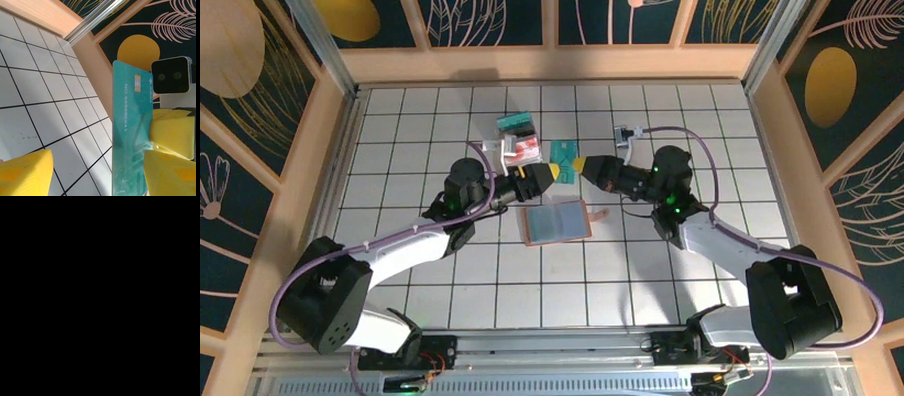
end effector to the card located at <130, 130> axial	0.4 in
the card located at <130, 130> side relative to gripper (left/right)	Right
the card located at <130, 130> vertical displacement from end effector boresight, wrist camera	Up by 0.5 in
